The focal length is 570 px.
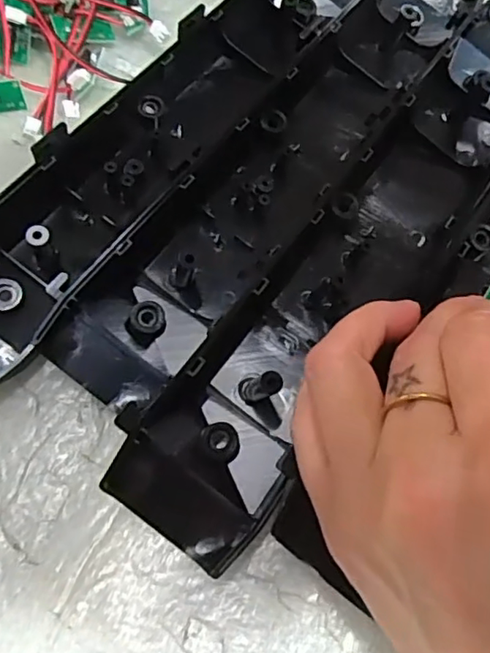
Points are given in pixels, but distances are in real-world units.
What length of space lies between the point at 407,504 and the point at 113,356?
4.90 inches

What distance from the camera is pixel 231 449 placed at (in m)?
0.202

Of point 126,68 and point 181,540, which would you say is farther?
point 126,68

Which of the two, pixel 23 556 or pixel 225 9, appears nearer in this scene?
pixel 23 556

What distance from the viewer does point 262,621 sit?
0.185m

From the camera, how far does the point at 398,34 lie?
0.909 ft

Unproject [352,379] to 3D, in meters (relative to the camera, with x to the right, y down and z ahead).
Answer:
(0.029, 0.014, 0.151)

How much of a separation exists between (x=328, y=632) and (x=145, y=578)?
0.197 feet

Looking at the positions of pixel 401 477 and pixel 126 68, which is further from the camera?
pixel 126 68

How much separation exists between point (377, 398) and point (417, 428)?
1.7 centimetres

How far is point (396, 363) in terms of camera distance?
0.514 ft

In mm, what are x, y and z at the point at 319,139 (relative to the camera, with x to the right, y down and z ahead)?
(34, -87, 256)

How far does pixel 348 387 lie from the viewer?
0.150 m

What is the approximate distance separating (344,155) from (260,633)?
0.190m

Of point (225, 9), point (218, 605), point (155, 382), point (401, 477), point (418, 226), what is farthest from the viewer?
point (225, 9)

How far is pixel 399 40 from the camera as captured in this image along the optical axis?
0.278 m

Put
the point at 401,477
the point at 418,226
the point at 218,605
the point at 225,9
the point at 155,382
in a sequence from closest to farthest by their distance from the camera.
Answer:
the point at 401,477 → the point at 218,605 → the point at 155,382 → the point at 418,226 → the point at 225,9

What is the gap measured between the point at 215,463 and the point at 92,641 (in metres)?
0.063

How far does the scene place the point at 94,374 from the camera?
0.209 metres

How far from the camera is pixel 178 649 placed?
0.184m

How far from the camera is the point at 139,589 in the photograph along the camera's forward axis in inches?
7.49

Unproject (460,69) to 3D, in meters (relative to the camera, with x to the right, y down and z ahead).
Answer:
(0.106, -0.126, 0.265)

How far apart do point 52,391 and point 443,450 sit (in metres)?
0.145
